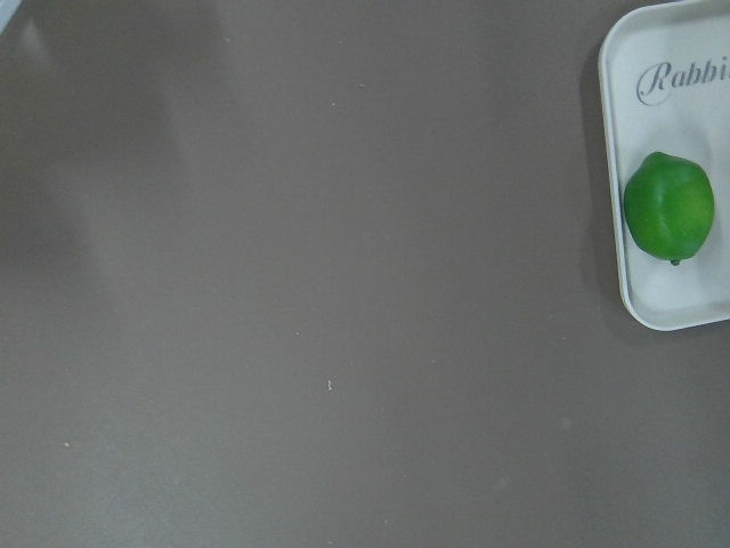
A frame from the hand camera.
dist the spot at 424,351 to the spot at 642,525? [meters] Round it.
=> Somewhere around 0.23 m.
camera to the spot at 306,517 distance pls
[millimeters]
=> That's 390 mm.
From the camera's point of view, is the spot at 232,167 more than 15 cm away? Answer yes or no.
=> yes
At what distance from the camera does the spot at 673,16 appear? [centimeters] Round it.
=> About 35 cm from the camera.
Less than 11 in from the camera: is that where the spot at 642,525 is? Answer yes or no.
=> no
